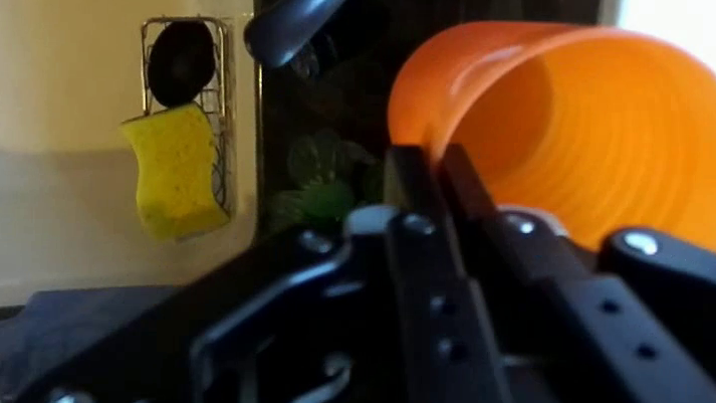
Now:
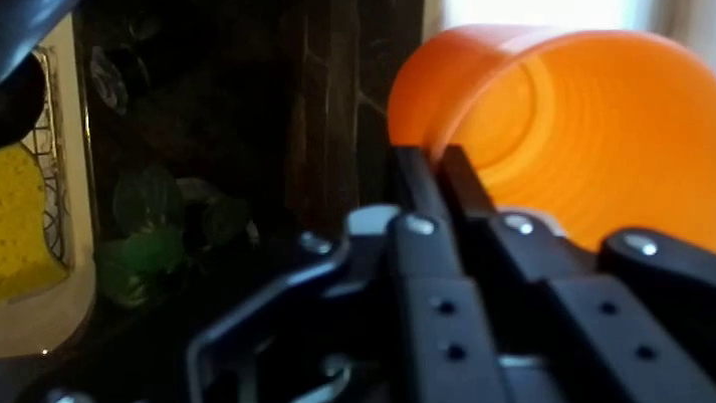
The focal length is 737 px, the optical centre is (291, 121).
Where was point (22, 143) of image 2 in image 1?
[196, 102]
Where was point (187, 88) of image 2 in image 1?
[348, 62]
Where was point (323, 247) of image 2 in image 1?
on the gripper
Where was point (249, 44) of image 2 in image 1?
[405, 24]
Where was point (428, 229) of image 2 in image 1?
on the gripper
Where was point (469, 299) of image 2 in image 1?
on the gripper
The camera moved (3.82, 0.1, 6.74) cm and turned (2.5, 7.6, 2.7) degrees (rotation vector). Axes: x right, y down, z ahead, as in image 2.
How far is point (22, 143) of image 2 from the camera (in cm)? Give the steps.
Match in image 1: (196, 102)
Lens distortion: small
With the camera's turn undone = (196, 102) rotated by (-2.5, -7.6, -2.7) degrees = (94, 141)
Shift in x = 94 − 22 = 72 px
Pixels from centre = 94 − 291 = -197 px
Depth = (focal length × move right − pixels from centre × move ahead) / shift = (737 × 3.82 − (-197) × 6.74) / 72 = (2815.34 − (-1327.78)) / 72 = 4143.12 / 72 = 57.5 cm
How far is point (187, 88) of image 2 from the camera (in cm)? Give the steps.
Match in image 1: (348, 62)
Lens distortion: small
With the camera's turn undone = (348, 62) rotated by (-2.5, -7.6, -2.7) degrees = (248, 94)
Shift in x = 248 − 187 = 61 px
Pixels from centre = 248 − 291 = -43 px
Depth = (focal length × move right − pixels from centre × move ahead) / shift = (737 × 3.82 − (-43) × 6.74) / 61 = (2815.34 − (-289.82)) / 61 = 3105.16 / 61 = 50.9 cm
